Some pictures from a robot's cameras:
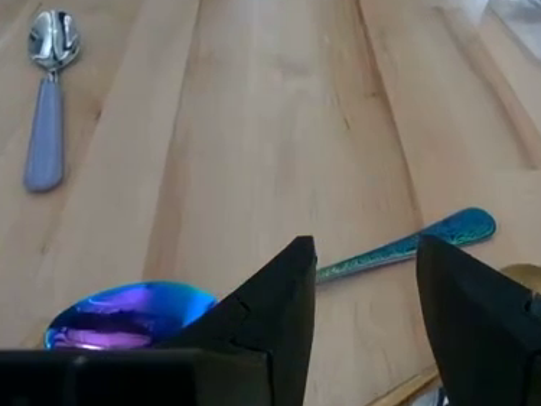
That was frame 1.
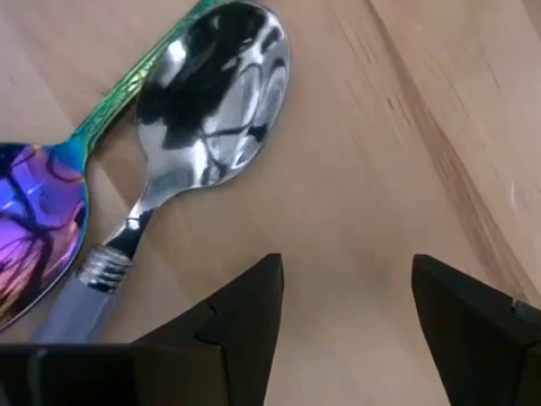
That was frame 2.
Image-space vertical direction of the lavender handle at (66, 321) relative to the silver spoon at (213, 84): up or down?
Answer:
down
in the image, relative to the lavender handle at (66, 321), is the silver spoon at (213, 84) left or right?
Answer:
right
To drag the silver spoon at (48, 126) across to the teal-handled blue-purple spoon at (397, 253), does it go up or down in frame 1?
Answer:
down
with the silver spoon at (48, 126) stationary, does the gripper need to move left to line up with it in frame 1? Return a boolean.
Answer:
true
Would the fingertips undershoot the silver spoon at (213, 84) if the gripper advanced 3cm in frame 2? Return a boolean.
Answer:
false
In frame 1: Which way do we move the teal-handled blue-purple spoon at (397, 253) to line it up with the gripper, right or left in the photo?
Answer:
left
